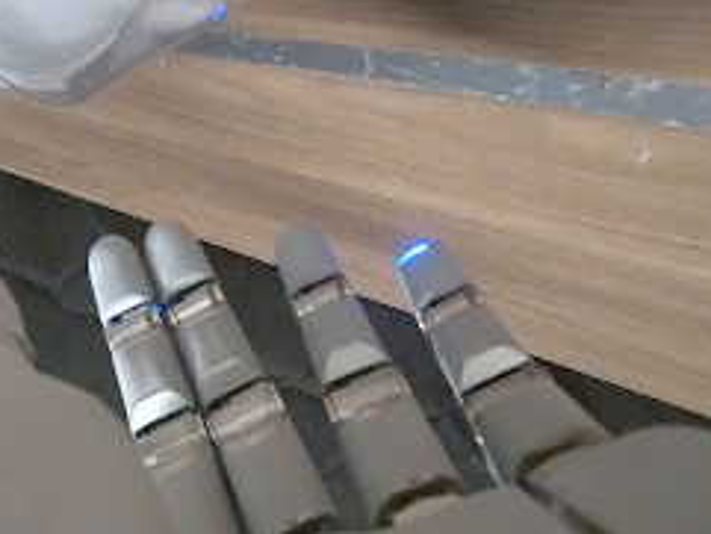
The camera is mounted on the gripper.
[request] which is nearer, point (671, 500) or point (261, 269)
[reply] Point (671, 500).
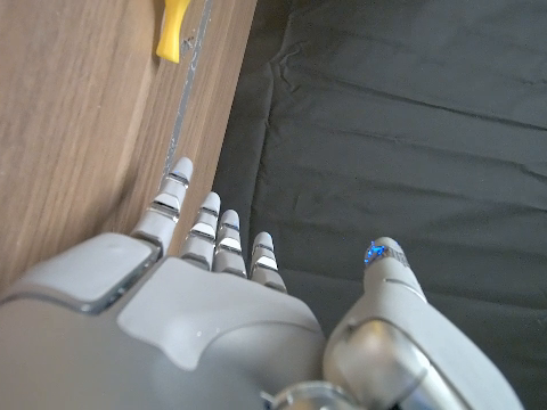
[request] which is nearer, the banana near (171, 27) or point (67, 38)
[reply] Point (67, 38).
